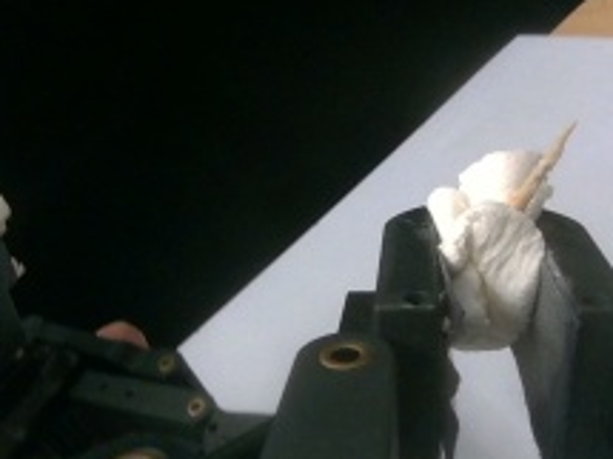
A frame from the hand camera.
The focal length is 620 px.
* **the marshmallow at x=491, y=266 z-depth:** 9.0 centimetres
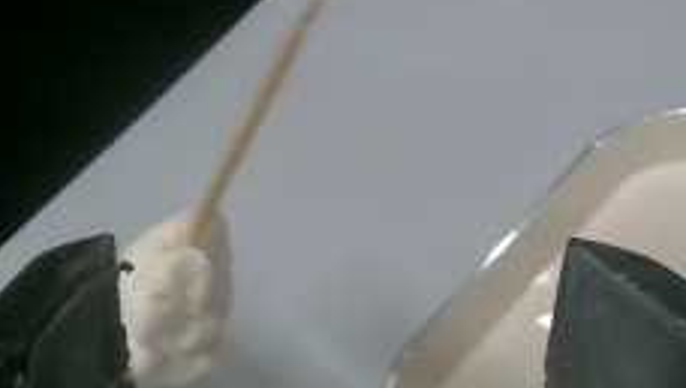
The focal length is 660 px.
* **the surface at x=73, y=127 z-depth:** 97.6 centimetres
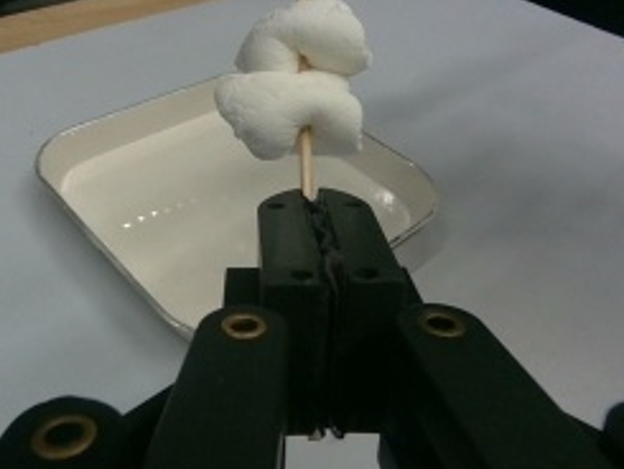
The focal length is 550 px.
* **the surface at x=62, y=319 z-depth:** 20.8 centimetres
